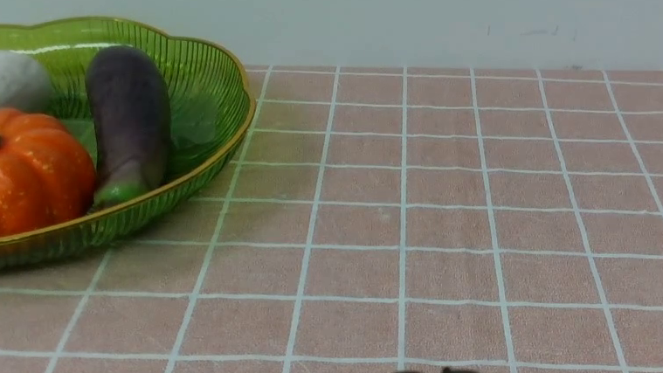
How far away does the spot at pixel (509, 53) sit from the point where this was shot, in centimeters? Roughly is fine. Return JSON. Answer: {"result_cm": 59}
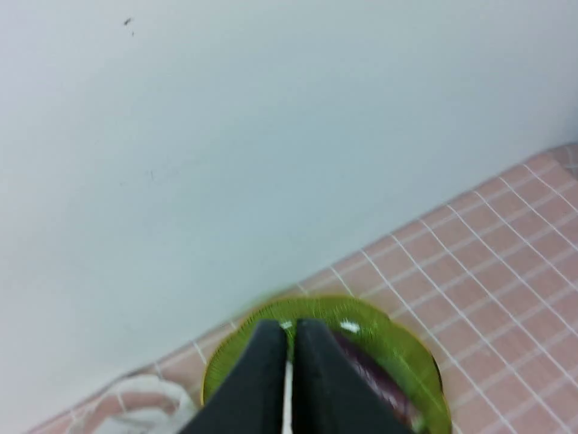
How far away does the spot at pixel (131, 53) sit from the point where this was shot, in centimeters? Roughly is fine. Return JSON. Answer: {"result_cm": 32}
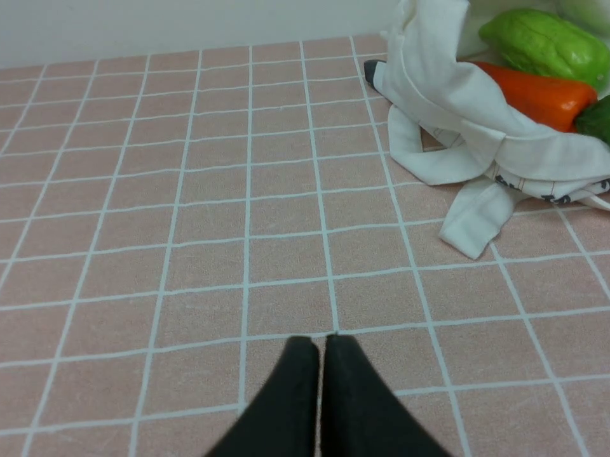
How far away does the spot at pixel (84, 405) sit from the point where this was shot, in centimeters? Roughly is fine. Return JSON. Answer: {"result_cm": 27}
